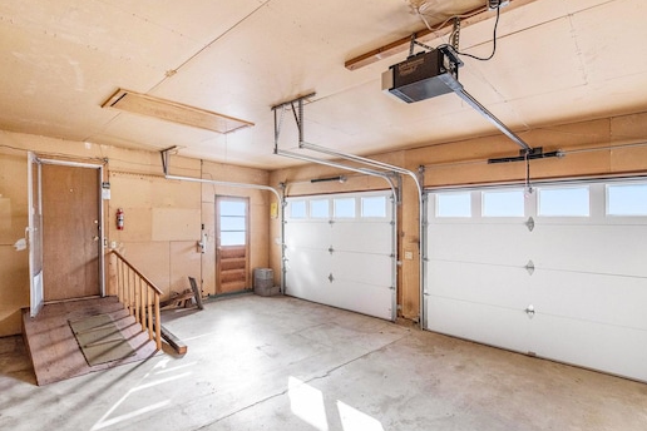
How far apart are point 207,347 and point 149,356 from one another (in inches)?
26.5

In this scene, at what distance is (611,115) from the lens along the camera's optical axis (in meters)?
3.77

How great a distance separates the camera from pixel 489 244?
461cm

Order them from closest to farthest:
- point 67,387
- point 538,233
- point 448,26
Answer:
point 448,26
point 67,387
point 538,233

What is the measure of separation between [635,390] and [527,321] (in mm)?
1094

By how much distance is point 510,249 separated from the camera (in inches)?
174

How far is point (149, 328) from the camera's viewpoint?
4.25m

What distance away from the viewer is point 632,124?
3672 millimetres

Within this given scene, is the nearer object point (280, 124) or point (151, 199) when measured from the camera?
point (280, 124)

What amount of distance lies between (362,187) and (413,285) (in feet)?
6.25

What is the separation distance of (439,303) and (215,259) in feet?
14.5

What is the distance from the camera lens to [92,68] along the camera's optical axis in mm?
2623

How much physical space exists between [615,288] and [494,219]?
4.64 ft

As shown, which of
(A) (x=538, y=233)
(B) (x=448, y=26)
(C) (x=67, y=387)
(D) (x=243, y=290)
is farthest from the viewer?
(D) (x=243, y=290)

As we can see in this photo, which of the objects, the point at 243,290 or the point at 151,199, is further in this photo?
the point at 243,290

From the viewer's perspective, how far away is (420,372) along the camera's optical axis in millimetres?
3669

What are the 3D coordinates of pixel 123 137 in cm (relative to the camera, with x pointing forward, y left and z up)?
(482, 296, 115)

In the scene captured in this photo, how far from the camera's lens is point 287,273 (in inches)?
293

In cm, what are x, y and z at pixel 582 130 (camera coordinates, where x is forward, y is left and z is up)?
(396, -296, 96)

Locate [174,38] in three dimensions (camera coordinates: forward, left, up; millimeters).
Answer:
(2224, 1004, 1191)

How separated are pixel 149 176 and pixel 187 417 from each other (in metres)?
4.44

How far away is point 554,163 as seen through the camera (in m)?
4.12

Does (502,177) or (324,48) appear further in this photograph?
(502,177)
